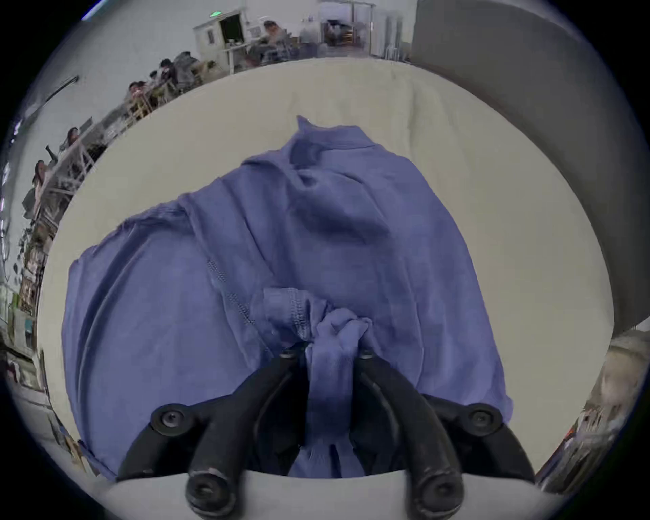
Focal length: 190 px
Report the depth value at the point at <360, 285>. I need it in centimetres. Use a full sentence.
The distance between the lens and the point at <360, 285> is 10.2 centimeters.
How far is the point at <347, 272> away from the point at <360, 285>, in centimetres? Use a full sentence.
The straight-line distance between the point at <347, 272> and the point at <360, 285> is 1.0 centimeters.
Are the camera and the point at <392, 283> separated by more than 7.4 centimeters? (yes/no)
yes
